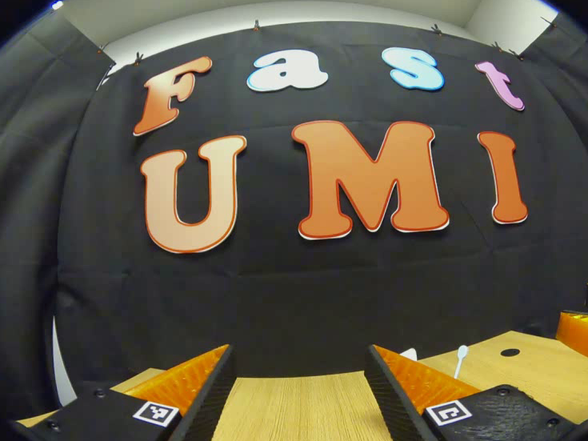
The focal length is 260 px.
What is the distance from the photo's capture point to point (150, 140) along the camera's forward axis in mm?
643

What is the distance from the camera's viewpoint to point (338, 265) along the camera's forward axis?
57.6 centimetres

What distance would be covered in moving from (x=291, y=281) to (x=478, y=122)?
79.6 centimetres

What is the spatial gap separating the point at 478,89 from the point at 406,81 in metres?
0.31

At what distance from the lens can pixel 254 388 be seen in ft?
1.81

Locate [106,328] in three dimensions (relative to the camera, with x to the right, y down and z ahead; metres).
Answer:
(-0.544, 0.335, 0.521)

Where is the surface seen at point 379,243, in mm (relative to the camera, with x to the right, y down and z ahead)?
(204, 61, 582)

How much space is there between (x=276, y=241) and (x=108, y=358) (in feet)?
2.15

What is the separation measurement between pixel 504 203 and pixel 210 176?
81.7 cm

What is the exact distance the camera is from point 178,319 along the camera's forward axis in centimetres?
56.5

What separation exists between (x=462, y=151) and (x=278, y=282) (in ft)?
2.14

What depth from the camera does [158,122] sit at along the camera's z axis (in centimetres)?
65.3

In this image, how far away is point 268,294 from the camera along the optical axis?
1.884 ft

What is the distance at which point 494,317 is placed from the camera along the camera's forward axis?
0.52m

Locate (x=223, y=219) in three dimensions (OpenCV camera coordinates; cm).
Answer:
(-17.2, -0.4, 60.7)

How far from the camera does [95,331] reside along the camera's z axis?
51.1 centimetres

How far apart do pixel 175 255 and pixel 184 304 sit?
0.469 ft

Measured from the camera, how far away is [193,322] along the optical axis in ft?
1.85
